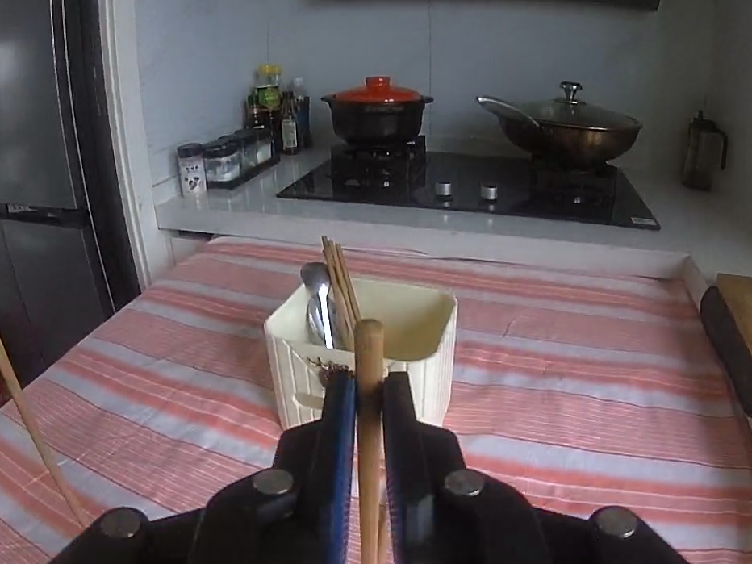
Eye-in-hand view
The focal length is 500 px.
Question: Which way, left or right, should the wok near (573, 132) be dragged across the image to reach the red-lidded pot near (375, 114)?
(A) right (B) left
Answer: B

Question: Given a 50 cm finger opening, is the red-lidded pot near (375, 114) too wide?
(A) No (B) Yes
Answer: A

